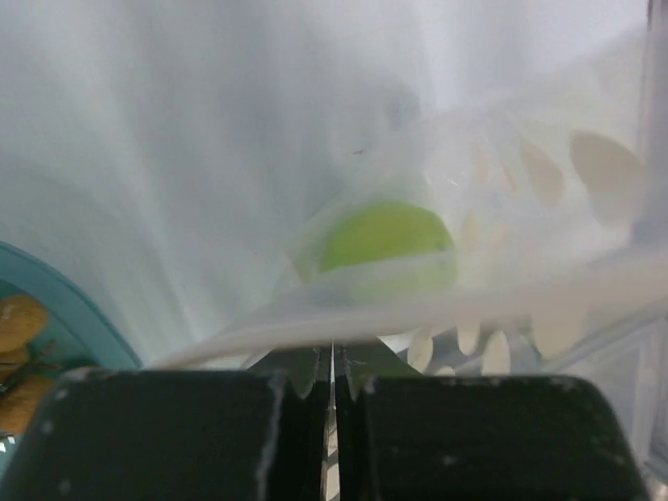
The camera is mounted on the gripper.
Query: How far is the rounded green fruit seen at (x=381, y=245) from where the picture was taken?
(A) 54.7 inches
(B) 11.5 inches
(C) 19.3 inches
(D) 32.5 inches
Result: B
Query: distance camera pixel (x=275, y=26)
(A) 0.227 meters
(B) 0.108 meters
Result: A
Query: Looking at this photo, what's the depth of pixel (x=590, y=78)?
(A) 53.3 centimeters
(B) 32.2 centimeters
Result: B
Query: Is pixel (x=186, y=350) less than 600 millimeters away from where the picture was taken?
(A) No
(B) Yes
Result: B
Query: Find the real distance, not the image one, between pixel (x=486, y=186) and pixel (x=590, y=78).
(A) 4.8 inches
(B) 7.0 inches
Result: A
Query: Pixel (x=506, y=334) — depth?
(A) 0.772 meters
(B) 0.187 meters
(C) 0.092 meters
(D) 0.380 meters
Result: D
